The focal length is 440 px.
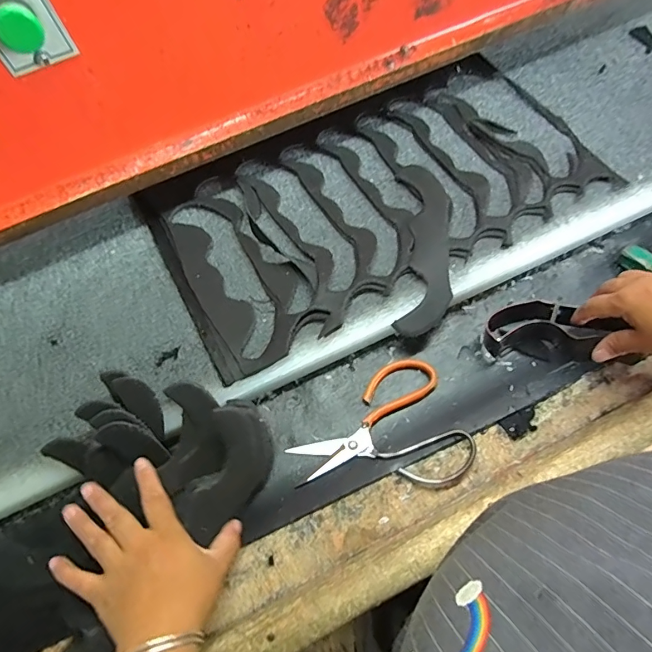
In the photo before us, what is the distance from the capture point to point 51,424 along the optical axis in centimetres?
47.7

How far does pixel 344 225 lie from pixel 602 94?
1.394 ft

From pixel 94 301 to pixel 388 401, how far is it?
37.5 cm

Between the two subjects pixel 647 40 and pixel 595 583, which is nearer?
pixel 595 583

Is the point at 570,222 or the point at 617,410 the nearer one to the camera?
the point at 617,410

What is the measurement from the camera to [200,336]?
0.506 metres

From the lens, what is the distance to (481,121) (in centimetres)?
59.7

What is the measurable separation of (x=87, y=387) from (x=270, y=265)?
0.250 meters

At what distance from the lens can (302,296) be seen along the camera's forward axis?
519 millimetres

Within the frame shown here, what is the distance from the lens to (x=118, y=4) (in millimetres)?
377

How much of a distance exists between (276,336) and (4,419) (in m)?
0.311

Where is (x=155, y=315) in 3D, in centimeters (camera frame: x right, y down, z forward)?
(-20.5, -1.2, 52.1)

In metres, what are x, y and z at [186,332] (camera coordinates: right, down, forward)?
(-0.164, 0.008, 0.510)

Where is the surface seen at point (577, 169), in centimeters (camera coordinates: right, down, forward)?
(32.6, -20.3, 56.5)

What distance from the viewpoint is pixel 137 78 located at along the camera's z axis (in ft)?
1.420

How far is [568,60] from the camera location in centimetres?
64.2

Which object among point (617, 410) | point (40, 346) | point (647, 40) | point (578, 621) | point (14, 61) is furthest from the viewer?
point (647, 40)

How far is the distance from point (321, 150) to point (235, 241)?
17.8 centimetres

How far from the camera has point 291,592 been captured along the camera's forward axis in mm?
414

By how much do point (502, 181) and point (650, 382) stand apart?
0.295m

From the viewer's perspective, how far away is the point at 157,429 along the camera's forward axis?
0.455 m

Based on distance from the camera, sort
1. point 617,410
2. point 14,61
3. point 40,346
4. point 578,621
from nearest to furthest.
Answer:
point 578,621, point 14,61, point 617,410, point 40,346

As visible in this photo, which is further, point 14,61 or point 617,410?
point 617,410
